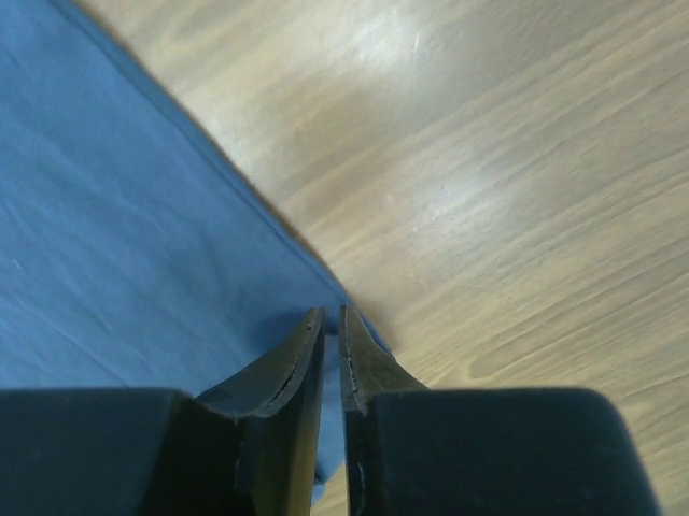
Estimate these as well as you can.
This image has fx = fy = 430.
Question: If you measured from the camera, would the point at (458, 333) or the point at (61, 157) be closer?
Answer: point at (61, 157)

Question: From this vantage point, how far off is the point at (106, 364) (cm)? Leave out the unit.
Answer: 22.1

Question: From the camera, how far is the point at (29, 334) (cm)? Leave out the unit.
Answer: 21.4

